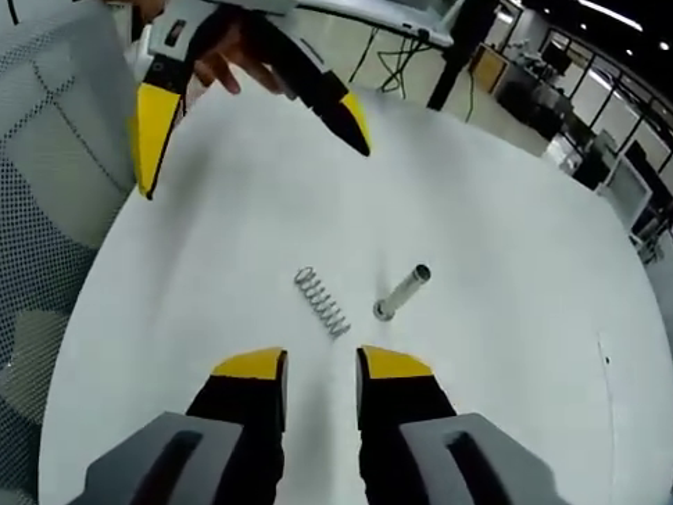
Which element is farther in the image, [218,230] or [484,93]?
[484,93]

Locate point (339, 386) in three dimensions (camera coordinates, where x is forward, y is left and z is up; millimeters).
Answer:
(174, -3, -85)

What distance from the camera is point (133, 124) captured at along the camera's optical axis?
95mm

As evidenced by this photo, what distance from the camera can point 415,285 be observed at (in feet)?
0.575

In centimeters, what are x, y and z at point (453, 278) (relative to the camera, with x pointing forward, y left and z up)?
(25.7, -10.7, -2.5)

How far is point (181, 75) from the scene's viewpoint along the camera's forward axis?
0.105 meters

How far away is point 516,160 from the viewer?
502mm

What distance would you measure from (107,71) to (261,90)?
23.0 centimetres

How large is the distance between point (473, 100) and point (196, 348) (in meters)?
4.380

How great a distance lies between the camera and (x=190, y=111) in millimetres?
286

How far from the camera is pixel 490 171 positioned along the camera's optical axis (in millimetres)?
420

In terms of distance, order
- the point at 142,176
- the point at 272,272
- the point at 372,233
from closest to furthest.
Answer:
the point at 142,176, the point at 272,272, the point at 372,233

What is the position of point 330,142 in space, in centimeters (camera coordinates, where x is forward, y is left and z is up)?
(32.4, 0.5, 12.7)

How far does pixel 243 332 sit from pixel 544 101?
540.8 centimetres

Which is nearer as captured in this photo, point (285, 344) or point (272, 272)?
point (285, 344)

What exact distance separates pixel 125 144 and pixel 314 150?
0.643 feet

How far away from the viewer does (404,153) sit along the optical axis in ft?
1.176

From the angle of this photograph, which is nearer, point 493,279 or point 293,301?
point 293,301

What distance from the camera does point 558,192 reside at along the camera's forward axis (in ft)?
1.643

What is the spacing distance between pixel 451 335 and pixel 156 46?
275 mm

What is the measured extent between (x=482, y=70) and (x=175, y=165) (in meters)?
5.265

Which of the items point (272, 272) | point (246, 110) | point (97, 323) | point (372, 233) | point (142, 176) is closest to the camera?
point (142, 176)

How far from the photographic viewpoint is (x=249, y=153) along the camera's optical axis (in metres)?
0.272
